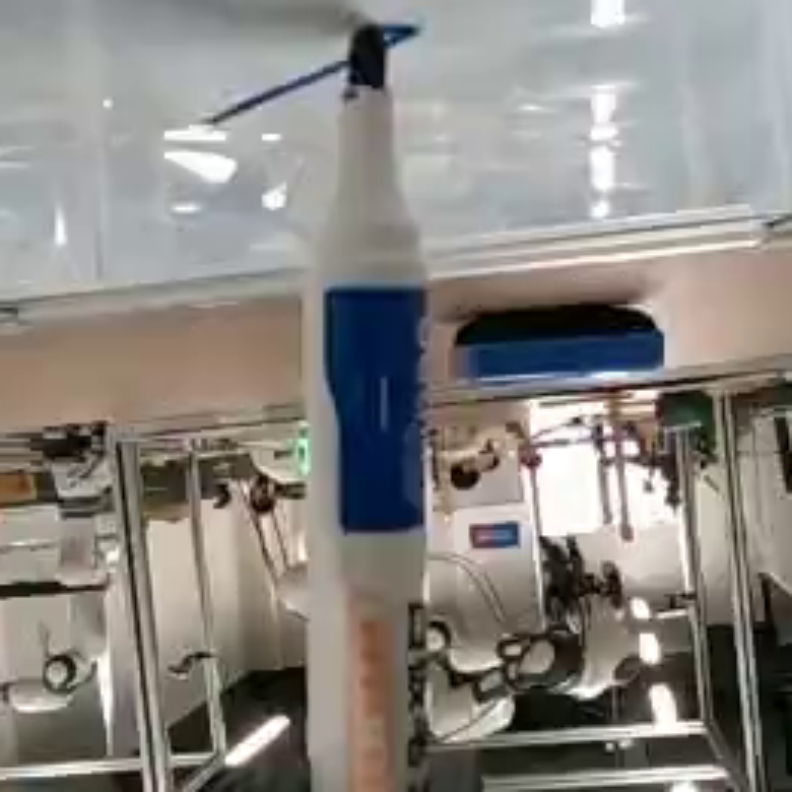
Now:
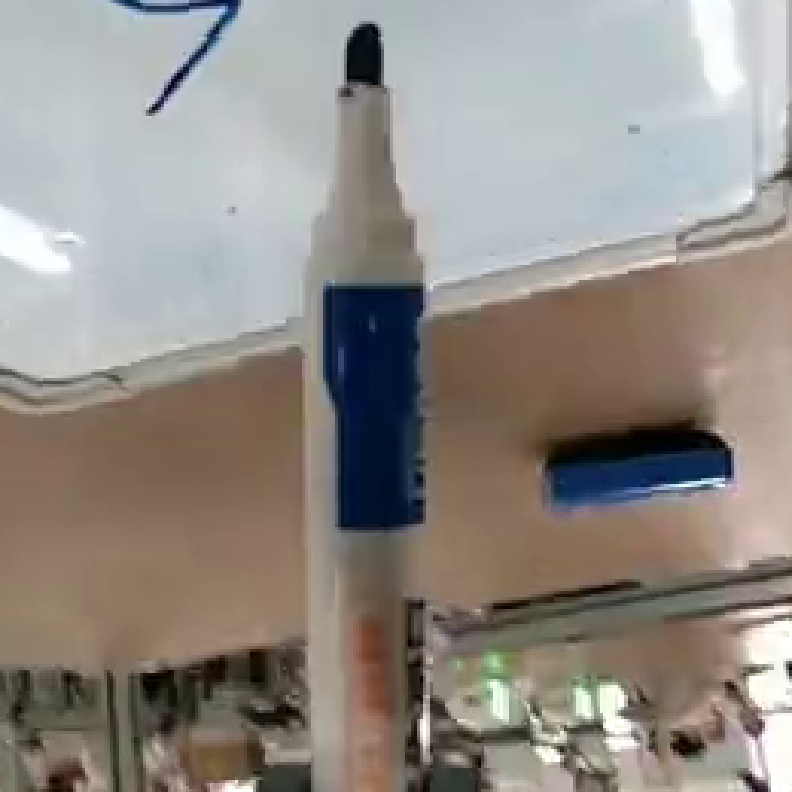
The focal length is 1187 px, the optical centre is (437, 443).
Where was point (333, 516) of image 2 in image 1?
moved
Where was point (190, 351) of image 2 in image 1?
[112, 287]
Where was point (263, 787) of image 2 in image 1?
on the gripper
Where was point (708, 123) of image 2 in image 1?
out of view
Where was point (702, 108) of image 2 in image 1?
out of view
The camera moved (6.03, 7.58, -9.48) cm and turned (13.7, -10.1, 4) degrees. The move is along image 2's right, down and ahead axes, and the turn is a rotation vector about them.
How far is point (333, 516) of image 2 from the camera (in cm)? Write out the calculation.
In image 1: it moved, so can't triangulate
Depth by eye ≈ 13.3 cm
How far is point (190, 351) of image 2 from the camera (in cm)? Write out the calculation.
In image 1: (112, 287)
Lens distortion: small
Corrected for the turn = (112, 287) rotated by (-13.7, 10.1, -4) degrees = (330, 588)
Parallax in y = 588 - 351 = 237 px
Pixels from centre = 588 - 443 = 145 px
Depth = (focal length * move down - pixels from centre * move ahead) / parallax = (1187 * 7.58 - 145 * (-9.48)) / 237 = (8997.46 - (-1374.6)) / 237 = 10372.06 / 237 = 43.8 cm
